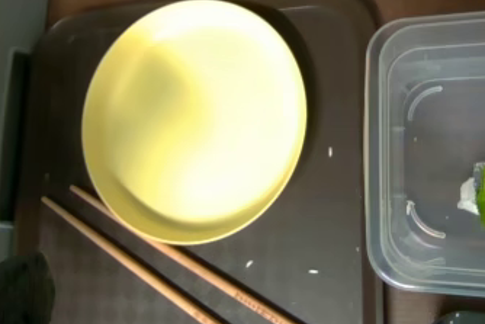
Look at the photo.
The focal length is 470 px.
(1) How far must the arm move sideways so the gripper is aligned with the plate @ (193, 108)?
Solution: left by 0.069 metres
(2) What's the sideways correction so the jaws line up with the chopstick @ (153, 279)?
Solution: left by 0.098 metres
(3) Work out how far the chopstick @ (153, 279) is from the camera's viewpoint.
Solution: 0.361 metres
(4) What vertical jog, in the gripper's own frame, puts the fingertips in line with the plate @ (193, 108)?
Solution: down by 0.076 metres
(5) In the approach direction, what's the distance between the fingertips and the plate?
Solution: 0.273 metres
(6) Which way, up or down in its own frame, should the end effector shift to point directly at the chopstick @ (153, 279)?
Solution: down
